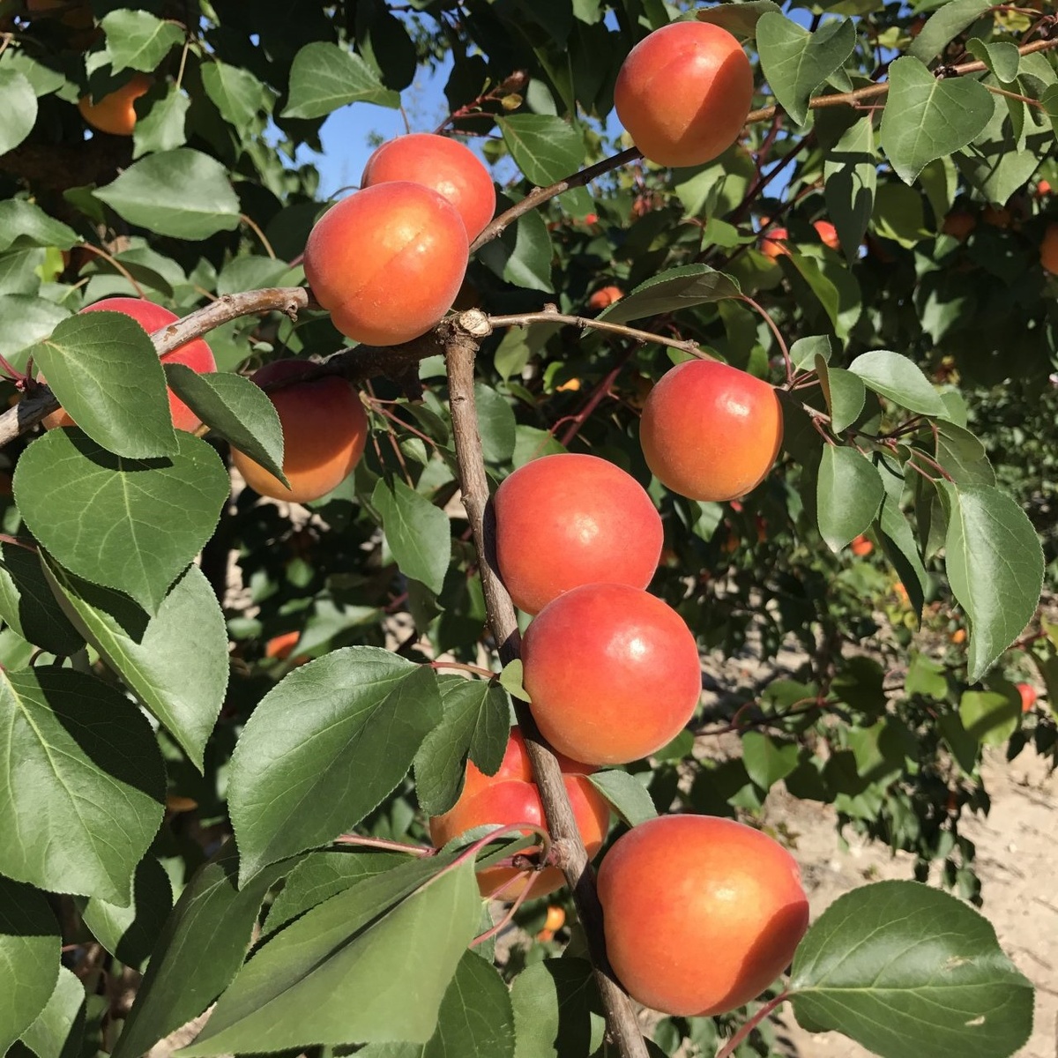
Q: Does the green leaf seen at 353,967 or the point at 391,206 sit farther from the camera?
A: the point at 391,206
Q: Which of the point at 747,458 or the red-blushed apricot seen at 698,913 is the shorter distance from the camera?
A: the red-blushed apricot seen at 698,913
Q: Depth of the point at 640,735 from the viewer? No need to be exact.
A: ~34 cm
Q: Determine whether the point at 661,718 is positioned at a distance of less than 80 cm from the camera.
A: yes
Q: Please estimate how far the red-blushed apricot seen at 698,913 lies from the green leaf seen at 353,967. No need to be exact.
A: ~9 cm
